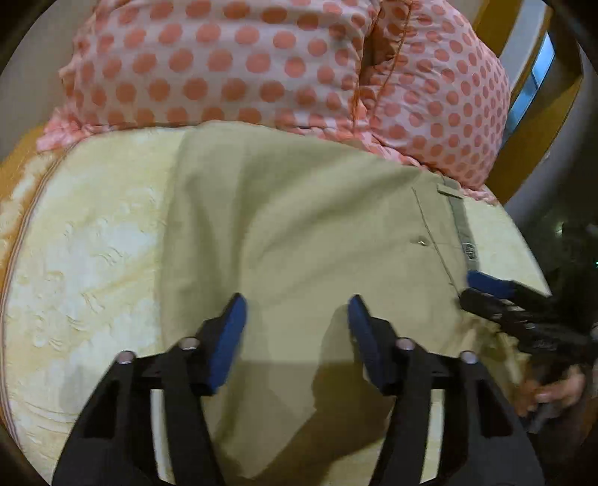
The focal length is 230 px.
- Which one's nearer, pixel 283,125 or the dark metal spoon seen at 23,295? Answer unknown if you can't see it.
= unknown
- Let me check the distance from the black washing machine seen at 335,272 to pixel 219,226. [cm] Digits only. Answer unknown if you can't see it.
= unknown
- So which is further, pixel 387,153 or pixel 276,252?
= pixel 387,153
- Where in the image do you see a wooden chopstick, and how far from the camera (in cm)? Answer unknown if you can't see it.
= unknown
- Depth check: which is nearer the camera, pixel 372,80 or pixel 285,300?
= pixel 285,300
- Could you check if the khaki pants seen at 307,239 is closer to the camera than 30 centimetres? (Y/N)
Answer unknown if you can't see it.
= Y
